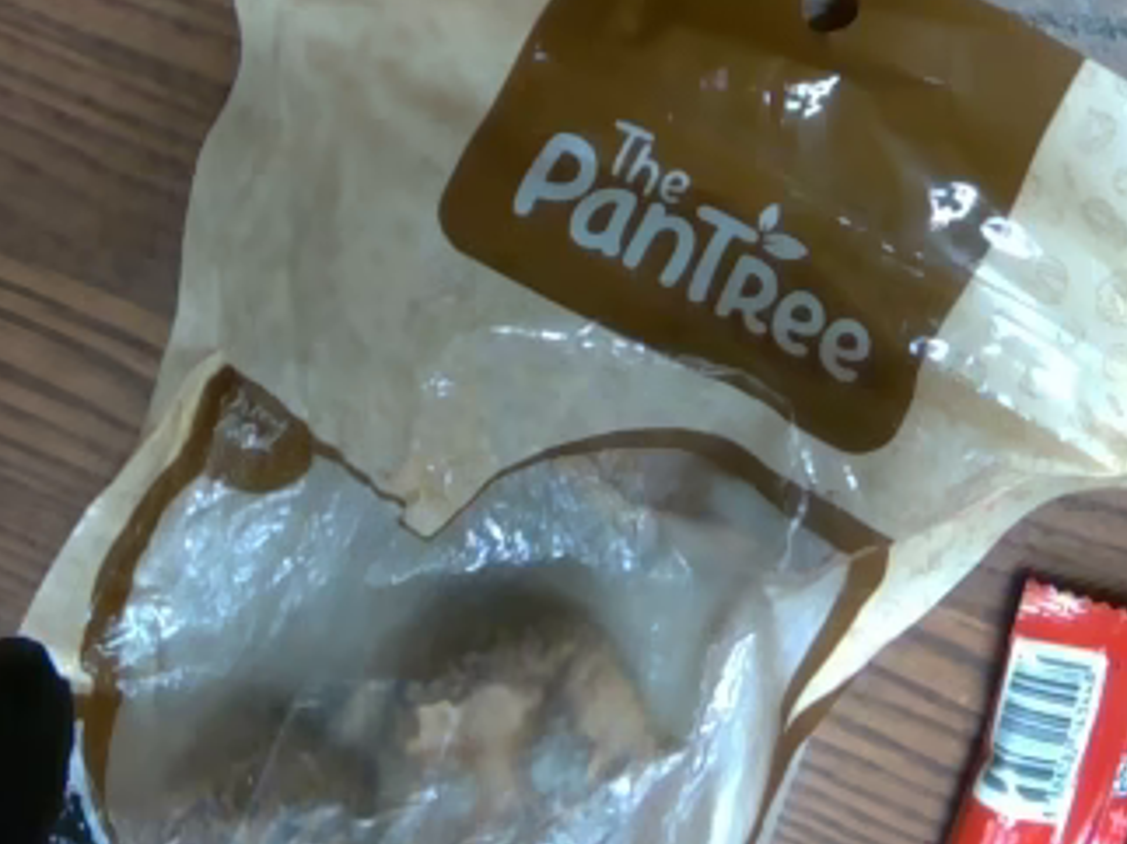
how wide would u say the printed barcode at x=1051, y=684 is
I need it in mm. Just the number.
=> 15
